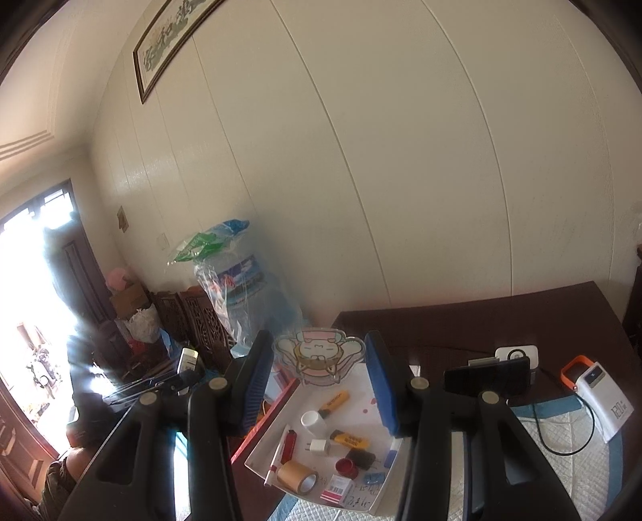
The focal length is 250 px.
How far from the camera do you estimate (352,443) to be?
0.347 metres

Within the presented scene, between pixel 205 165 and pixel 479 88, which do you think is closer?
pixel 479 88

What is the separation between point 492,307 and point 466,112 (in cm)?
48.4

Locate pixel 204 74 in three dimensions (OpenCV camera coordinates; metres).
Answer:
(-0.442, -0.754, 0.650)

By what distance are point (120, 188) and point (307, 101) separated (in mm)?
1742

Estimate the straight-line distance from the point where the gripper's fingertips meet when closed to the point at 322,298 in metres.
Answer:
0.756

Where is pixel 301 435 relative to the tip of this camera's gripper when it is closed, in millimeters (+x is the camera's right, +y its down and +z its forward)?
(-37, 288, 279)

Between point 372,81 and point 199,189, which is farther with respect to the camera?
point 199,189

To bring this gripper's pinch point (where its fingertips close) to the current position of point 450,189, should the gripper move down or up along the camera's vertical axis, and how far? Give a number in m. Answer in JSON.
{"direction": "up", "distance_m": 0.234}

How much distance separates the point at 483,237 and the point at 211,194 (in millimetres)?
974

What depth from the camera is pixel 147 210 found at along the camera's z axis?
126.9cm

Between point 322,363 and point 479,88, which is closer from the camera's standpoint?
point 322,363

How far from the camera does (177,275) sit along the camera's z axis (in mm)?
1406

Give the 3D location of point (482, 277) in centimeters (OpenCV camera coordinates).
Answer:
(44.5, 1.8, 57.1)

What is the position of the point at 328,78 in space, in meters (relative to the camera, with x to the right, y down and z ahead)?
(0.022, -0.512, 0.513)

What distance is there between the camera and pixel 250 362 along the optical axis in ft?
0.294

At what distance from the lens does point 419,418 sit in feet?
0.200

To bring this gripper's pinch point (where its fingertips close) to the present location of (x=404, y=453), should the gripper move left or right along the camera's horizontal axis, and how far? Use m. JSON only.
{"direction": "right", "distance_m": 0.137}

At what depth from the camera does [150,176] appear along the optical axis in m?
1.100

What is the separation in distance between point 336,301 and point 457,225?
476mm

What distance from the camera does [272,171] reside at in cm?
73.5

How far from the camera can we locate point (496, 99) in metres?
0.350

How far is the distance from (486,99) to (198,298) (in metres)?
1.476

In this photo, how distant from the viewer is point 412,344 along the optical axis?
0.539m

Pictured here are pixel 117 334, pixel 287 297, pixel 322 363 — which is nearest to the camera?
pixel 322 363

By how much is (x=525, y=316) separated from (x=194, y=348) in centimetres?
166.6

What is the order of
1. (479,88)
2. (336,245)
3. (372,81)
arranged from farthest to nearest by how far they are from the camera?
(336,245)
(372,81)
(479,88)
